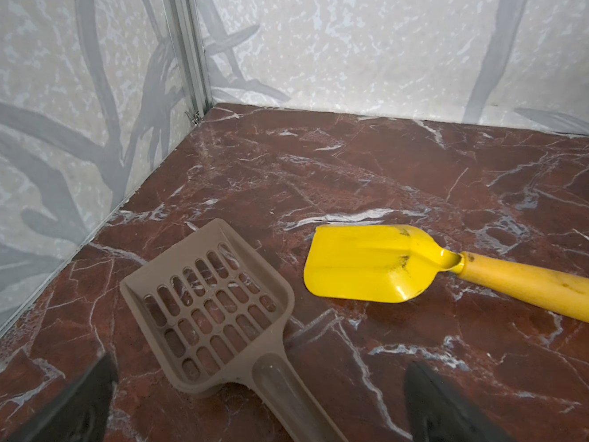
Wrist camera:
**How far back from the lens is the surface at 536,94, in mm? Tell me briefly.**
Looks like 386 millimeters.

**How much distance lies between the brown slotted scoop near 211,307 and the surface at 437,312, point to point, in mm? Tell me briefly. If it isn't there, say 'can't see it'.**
Roughly 156 millimeters in a straight line.

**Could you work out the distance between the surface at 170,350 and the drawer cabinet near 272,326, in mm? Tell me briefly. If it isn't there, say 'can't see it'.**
can't see it

